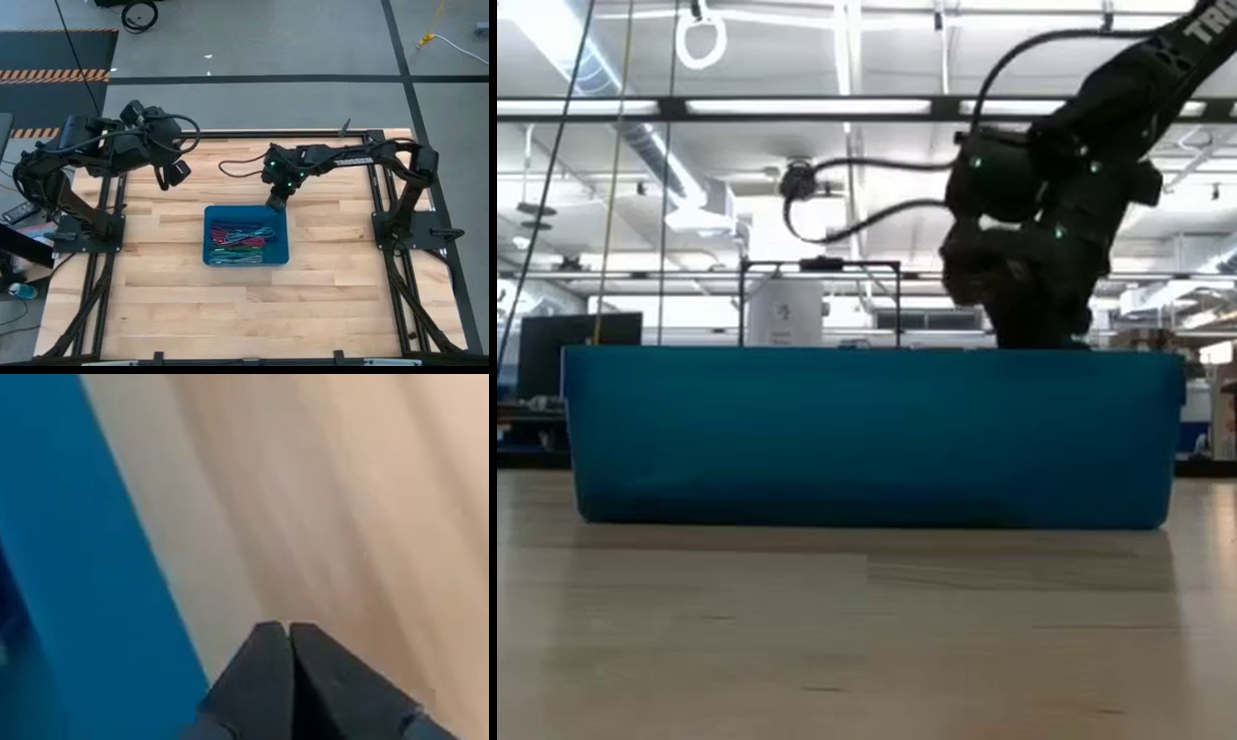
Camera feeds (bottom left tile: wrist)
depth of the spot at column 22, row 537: 15.9 cm
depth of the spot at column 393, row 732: 7.1 cm
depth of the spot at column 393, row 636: 15.8 cm
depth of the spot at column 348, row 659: 9.1 cm
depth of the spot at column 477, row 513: 15.2 cm
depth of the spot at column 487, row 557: 15.2 cm
